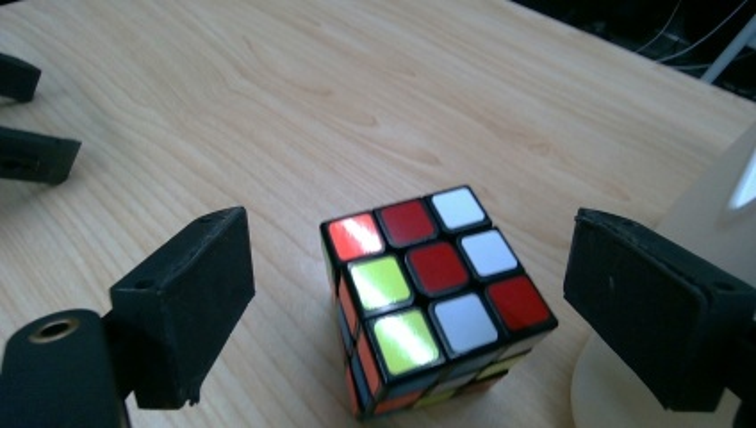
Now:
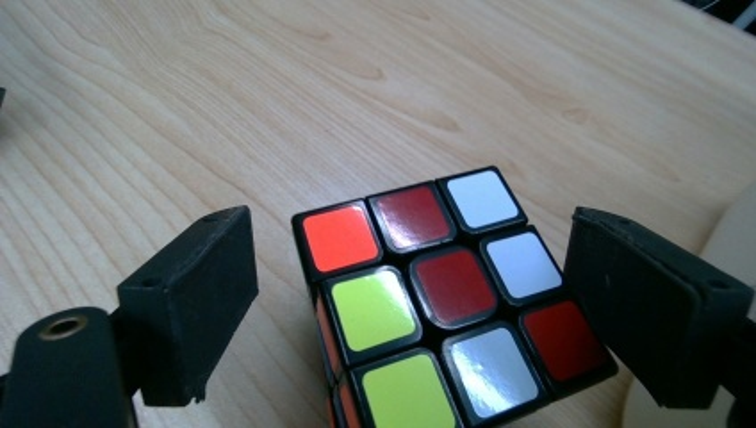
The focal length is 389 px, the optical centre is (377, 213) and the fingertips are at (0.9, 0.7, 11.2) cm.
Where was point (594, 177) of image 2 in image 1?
[556, 199]
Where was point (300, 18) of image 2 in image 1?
[308, 79]
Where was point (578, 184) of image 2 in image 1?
[542, 205]
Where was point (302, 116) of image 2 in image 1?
[310, 157]
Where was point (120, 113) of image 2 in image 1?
[164, 158]
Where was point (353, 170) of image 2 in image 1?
[353, 198]
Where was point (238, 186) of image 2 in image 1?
[259, 213]
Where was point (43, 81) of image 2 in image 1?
[104, 136]
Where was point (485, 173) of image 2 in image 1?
[460, 191]
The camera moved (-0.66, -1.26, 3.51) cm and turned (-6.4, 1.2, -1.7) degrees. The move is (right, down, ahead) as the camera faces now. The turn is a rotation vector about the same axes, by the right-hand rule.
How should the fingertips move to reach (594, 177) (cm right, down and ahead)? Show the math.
In image 1: (556, 199)
Lens distortion: small
Corrected for the turn = (556, 199) rotated by (6.4, -1.2, 1.7) degrees = (549, 161)
Parallax in x = 549 − 594 = -45 px
Pixels from centre = 549 − 377 = 172 px
Depth = (focal length × move right − pixels from centre × move ahead) ÷ parallax = (389 × (-0.66) − 172 × 3.51) ÷ (-45) = (-256.74 − 603.72) ÷ (-45) = -860.46 ÷ (-45) = 19.1 cm
Right of the camera = (x − centre x) × depth ÷ focal length = (594 − 377) × 19.1 ÷ 389 = 10.7 cm
Down from the camera = (y − centre y) × depth ÷ focal length = (177 − 213) × 19.1 ÷ 389 = -1.8 cm
Offset = (right, down, depth) − fingertips = (10.7, -1.8, 19.1) − (0.9, 0.7, 11.2) = (9.8, -2.5, 7.9) cm
If I closed now, would that point be between the fingertips? no
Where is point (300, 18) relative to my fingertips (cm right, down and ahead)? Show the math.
In image 1: (308, 79)
Lens distortion: small
Corrected for the turn = (308, 79) rotated by (6.4, -1.2, 1.7) degrees = (301, 25)
Parallax in y = 25 − 18 = 7 px, too small to triangulate
Depth ≈ 22.3 cm
Right of the camera = (x − centre x) × depth ÷ focal length = (300 − 377) × 22.3 ÷ 389 = -4.4 cm
Down from the camera = (y − centre y) × depth ÷ focal length = (18 − 213) × 22.3 ÷ 389 = -11.2 cm
Offset = (right, down, depth) − fingertips = (-4.4, -11.2, 22.3) − (0.9, 0.7, 11.2) = (-5.3, -11.9, 11.1) cm
If I closed now, would that point be between the fingertips? no
